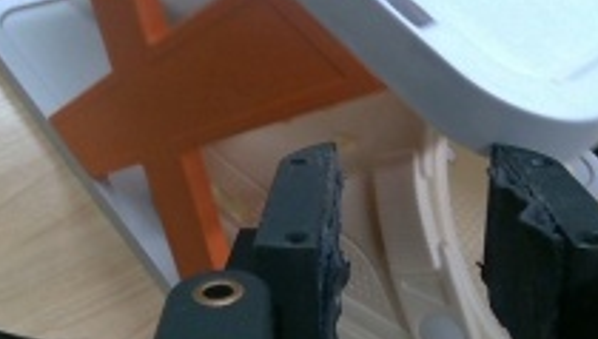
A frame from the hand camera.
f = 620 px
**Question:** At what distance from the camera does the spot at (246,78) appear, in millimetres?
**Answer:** 149 mm

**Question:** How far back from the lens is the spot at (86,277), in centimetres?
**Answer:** 24.7 cm

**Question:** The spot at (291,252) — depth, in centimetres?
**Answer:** 7.5 cm

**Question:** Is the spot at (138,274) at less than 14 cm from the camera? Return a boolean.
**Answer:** false

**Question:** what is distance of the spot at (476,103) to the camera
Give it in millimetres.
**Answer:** 92 mm

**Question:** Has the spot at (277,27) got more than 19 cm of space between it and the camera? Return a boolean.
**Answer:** false

